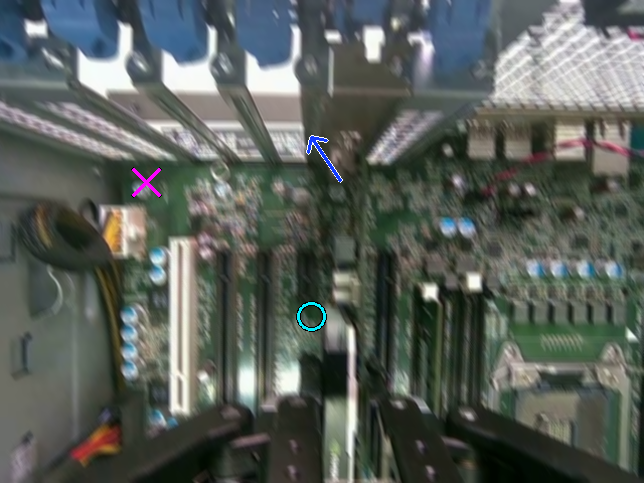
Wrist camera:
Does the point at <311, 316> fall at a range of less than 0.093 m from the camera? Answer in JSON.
{"value": false}
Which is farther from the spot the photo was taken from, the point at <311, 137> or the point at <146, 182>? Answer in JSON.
{"value": "point at <146, 182>"}
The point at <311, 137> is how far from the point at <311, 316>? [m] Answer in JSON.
{"value_m": 0.096}
